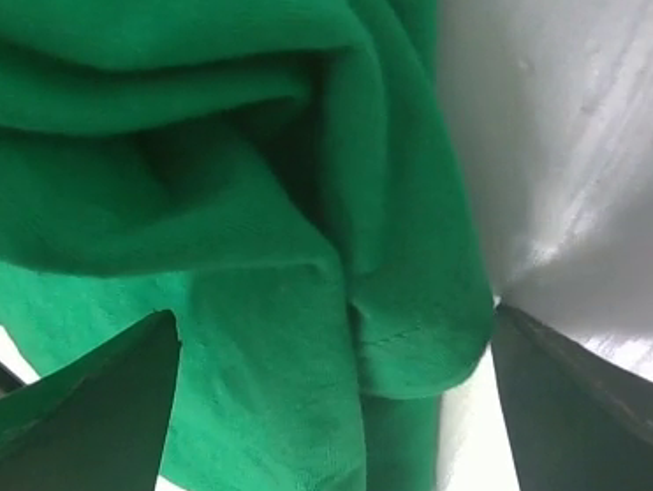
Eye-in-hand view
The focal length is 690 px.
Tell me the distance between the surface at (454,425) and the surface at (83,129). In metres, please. 0.14 metres
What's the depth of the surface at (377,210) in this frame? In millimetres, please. 118 millimetres
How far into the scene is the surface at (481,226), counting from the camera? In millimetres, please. 154 millimetres
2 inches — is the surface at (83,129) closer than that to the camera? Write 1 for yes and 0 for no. 0
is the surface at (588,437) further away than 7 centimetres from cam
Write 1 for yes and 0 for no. 1
